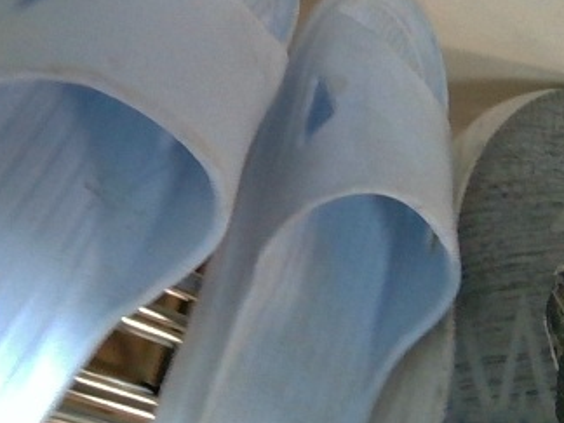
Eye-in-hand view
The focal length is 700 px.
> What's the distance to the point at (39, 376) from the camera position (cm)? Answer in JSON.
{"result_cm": 19.8}
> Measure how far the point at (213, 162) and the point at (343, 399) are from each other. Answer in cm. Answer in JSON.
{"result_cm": 13.5}
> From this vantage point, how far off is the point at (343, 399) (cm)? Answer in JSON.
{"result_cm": 28.4}
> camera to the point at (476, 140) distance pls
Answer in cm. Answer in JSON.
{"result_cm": 35.1}
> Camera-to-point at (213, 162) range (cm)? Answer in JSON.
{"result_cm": 18.9}
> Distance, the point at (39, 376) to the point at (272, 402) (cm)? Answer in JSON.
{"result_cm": 9.5}
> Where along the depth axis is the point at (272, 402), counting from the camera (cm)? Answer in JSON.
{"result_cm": 26.3}
